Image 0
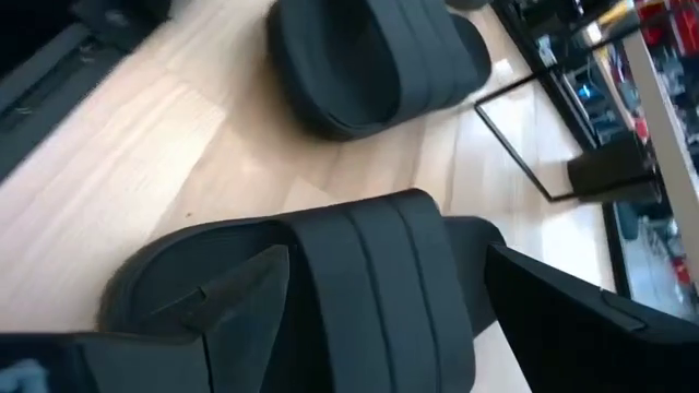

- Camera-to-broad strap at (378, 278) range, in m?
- about 0.141 meters
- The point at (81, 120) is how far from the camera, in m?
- about 0.134 meters
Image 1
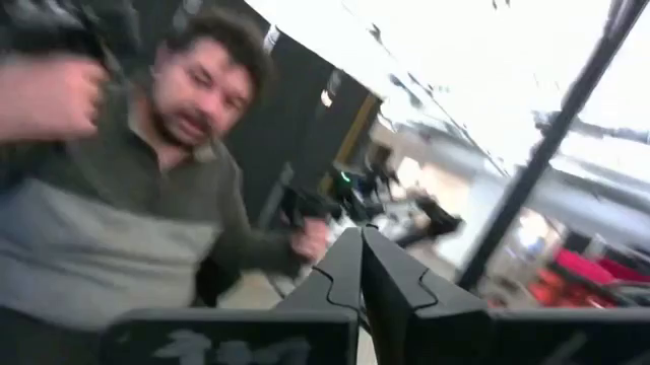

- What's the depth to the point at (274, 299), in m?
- about 2.156 meters
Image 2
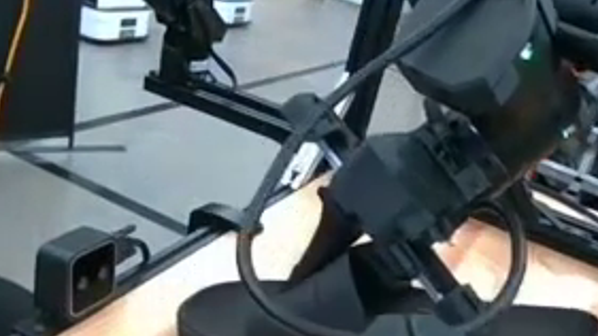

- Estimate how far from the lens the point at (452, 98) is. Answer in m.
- about 0.328 meters
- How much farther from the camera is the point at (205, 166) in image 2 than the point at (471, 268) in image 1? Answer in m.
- 1.830 meters
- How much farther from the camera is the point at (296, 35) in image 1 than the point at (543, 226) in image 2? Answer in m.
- 1.237 meters
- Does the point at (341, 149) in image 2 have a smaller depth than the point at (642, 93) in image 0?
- no
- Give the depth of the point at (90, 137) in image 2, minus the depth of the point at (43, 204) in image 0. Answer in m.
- 2.384 meters
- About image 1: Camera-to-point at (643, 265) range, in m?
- about 2.715 meters
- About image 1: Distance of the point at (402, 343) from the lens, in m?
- about 0.064 meters
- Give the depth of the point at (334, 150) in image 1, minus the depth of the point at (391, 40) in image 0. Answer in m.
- 2.106 meters
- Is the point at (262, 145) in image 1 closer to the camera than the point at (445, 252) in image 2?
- no
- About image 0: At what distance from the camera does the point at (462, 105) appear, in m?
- about 0.385 meters
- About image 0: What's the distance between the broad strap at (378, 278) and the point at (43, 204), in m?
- about 0.122 meters
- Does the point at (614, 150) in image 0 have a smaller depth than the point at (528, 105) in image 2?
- no
